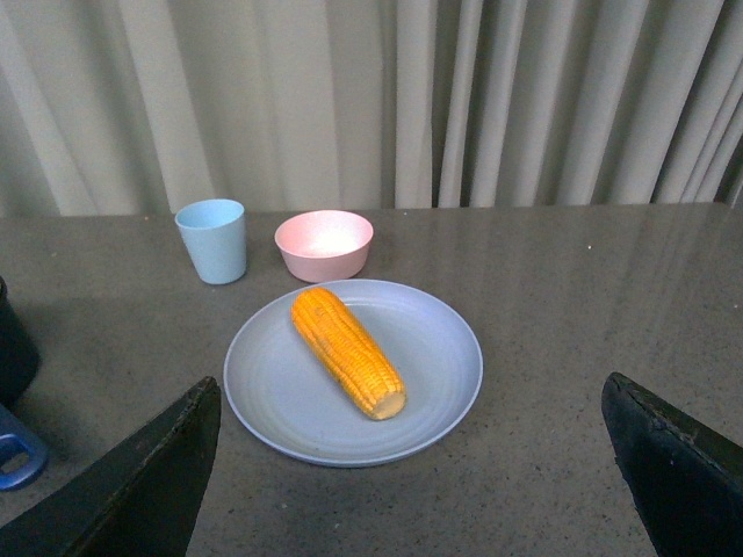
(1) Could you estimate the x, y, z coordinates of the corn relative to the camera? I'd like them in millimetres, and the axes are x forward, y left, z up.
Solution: 410, 40, -36
